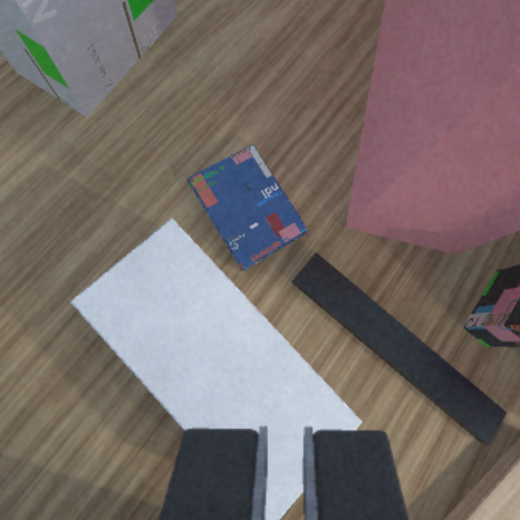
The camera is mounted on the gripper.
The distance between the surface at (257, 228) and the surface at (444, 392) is 12.5 cm.
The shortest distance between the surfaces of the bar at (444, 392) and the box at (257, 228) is 1.2 cm.
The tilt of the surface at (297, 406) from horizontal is 0°.
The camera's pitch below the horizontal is 79°.
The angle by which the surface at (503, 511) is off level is 0°.
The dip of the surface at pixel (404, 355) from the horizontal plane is 0°.
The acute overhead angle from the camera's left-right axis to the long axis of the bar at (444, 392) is 40°.
